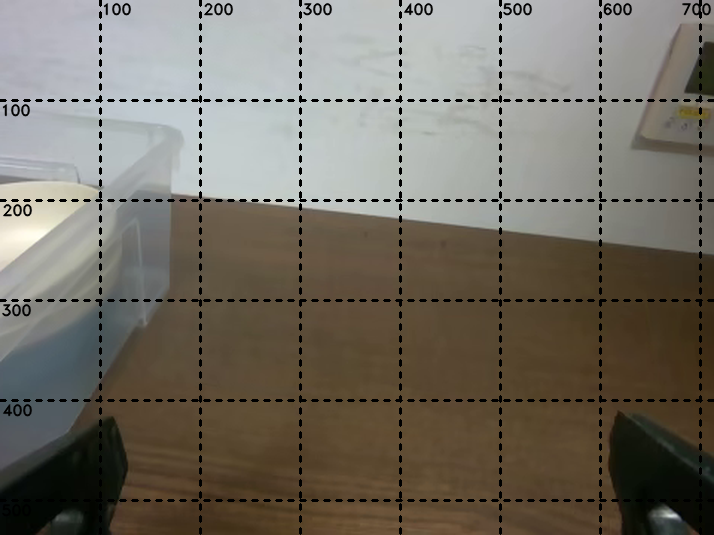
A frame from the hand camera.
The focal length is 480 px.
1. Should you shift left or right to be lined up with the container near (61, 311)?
Left.
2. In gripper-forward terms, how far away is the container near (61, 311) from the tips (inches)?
6.0 inches.
